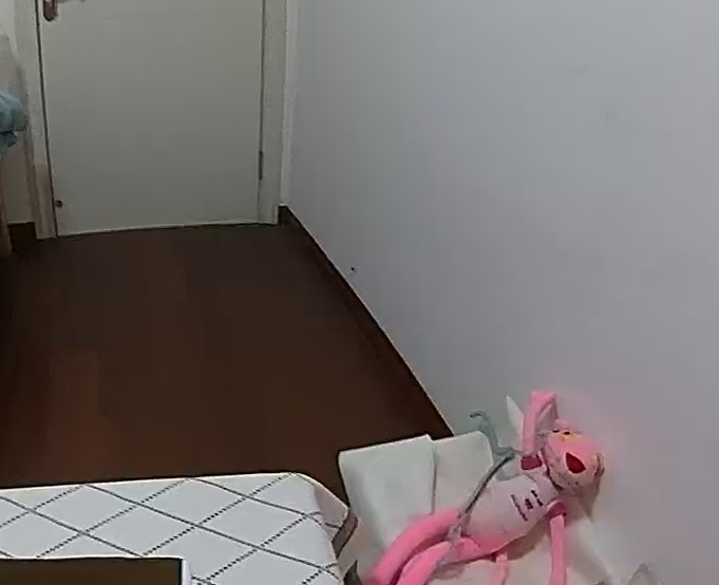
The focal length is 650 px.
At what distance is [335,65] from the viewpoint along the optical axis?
6.230 ft

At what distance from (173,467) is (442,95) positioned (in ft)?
3.12

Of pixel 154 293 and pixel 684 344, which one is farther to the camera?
pixel 154 293

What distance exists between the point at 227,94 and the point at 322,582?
205.4cm

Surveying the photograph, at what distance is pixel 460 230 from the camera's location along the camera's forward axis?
1.29 m

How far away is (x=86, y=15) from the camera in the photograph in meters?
1.97

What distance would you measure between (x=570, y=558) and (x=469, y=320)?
0.53m

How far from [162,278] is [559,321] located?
1.41 meters

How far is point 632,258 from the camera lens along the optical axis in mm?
841

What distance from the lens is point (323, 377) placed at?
1630mm

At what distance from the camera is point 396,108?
1529 millimetres

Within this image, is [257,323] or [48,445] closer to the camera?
[48,445]

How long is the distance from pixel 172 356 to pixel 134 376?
0.441 feet

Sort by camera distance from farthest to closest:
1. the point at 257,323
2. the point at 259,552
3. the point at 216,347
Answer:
the point at 257,323 → the point at 216,347 → the point at 259,552

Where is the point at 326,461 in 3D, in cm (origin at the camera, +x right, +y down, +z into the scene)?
(-6.7, 35.5, 134.1)

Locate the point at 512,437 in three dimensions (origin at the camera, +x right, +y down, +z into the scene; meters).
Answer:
(0.251, 0.219, 1.016)

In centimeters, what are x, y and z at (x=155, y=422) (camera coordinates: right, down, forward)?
(-44.8, 28.3, 136.5)

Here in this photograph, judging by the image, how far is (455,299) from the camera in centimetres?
132.2

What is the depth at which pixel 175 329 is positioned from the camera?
1750mm

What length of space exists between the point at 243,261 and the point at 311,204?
1.008ft

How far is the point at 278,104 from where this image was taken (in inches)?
92.55

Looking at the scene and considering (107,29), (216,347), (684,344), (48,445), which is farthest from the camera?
(107,29)
